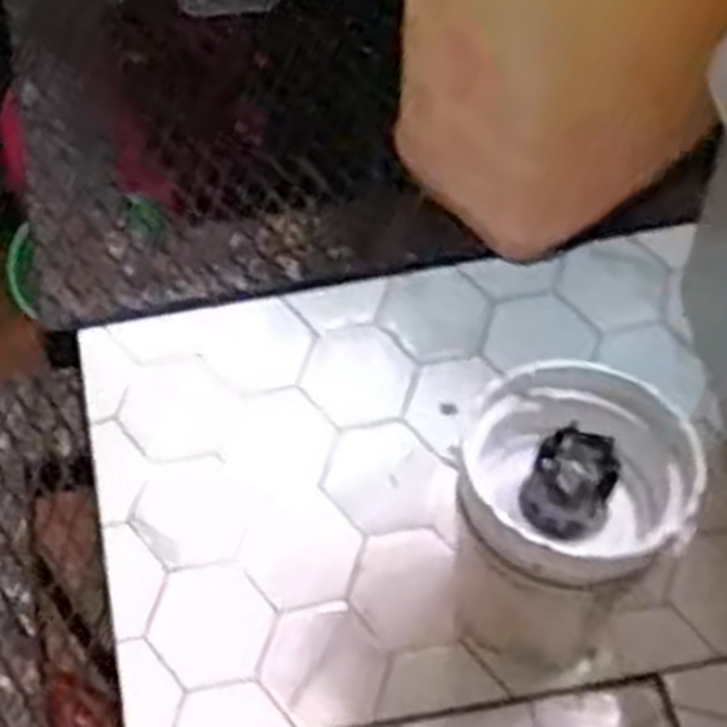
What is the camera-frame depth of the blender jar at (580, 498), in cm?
53.6
